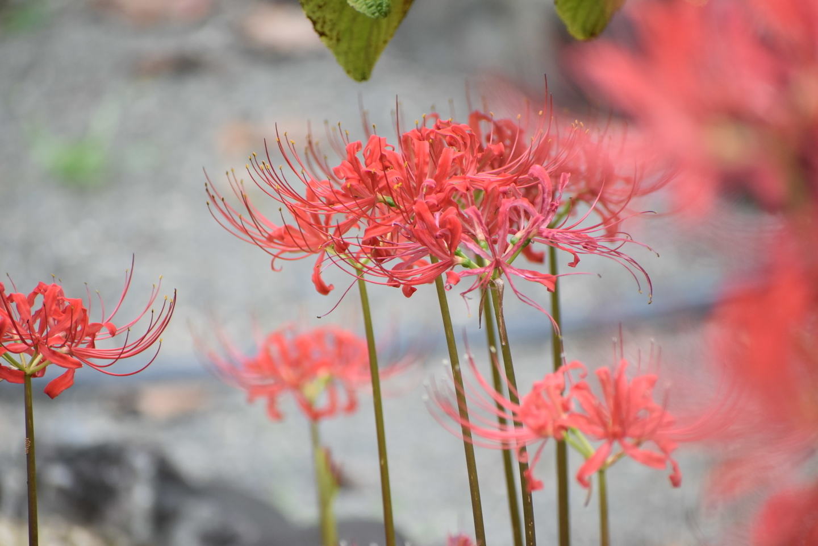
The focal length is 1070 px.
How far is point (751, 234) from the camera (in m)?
0.64
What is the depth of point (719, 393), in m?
0.64
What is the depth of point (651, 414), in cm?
70.5
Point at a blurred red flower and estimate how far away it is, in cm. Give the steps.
Pixel: (303, 369)
Endpoints: (208, 358), (396, 372)
Span in pixels = √((396 - 208)² + (372 - 358)²) = 189 px
True span ≈ 16.5 cm
Depth = focal length · true span / span in pixels = 1070 · 16.5 / 189 = 93.4 cm
